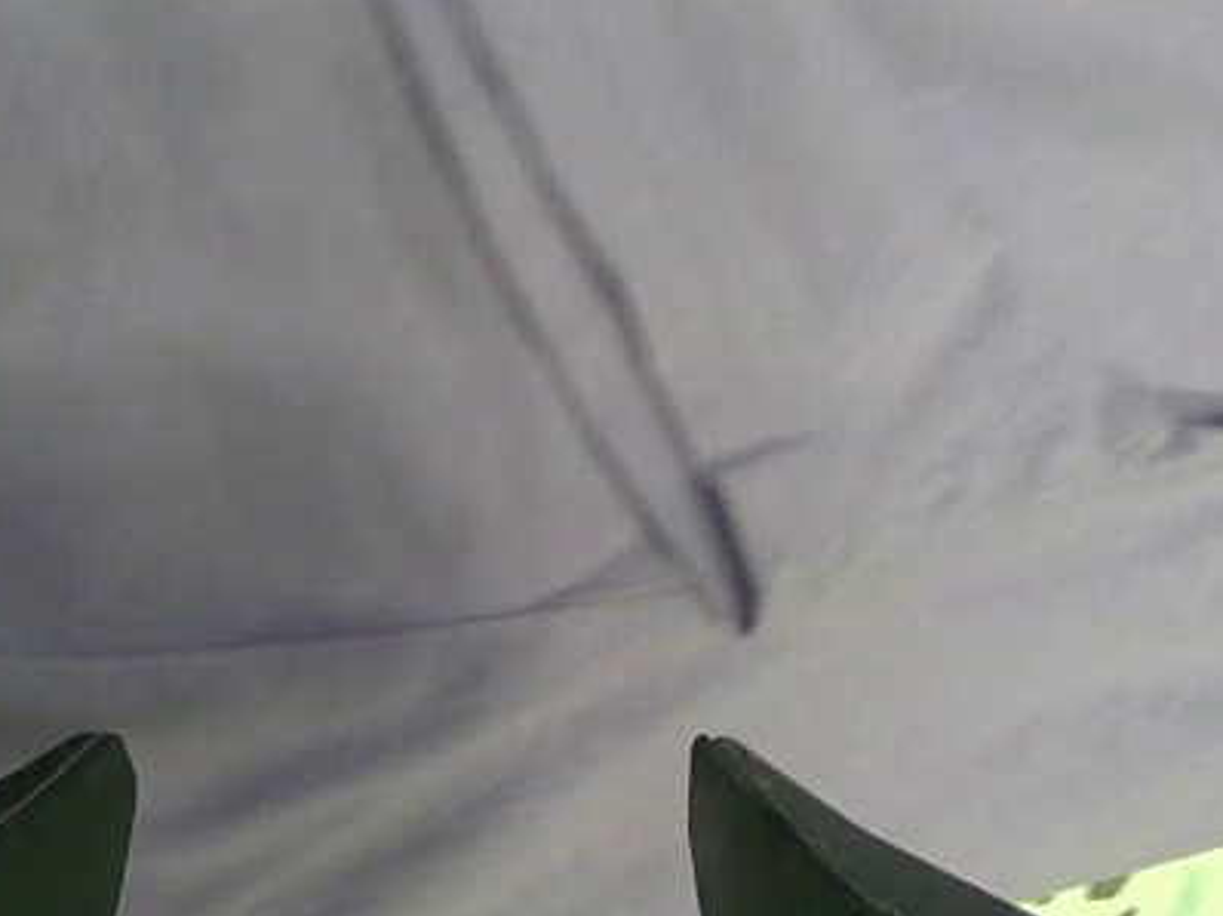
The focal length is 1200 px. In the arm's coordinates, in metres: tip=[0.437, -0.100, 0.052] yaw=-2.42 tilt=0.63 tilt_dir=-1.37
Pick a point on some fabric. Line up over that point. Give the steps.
Fabric: pixel (483, 308)
Going straight down, the gripper lands at: (338, 664)
Offset right in the picture ≈ 0.021 m
Offset up in the picture ≈ 0.051 m
Picture right, in the arm's axes = (cos(yaw), sin(yaw)) = (cos(-2.42), sin(-2.42)) = (-0.751, -0.661)
Picture up, in the arm's axes = (-sin(yaw), cos(yaw)) = (0.661, -0.751)
Move = offset right × picture right + offset up × picture up = 0.021 × (-0.751, -0.661) + 0.051 × (0.661, -0.751) = (0.018, -0.052) m
Target = tip + move = (0.437, -0.100) + (0.018, -0.052) = (0.455, -0.152) m
Distance to move = √(0.018² + (-0.052)²) = 0.055 m
Already lined up (within 0.02 m)? 0.055 ≥ 0.02, so no
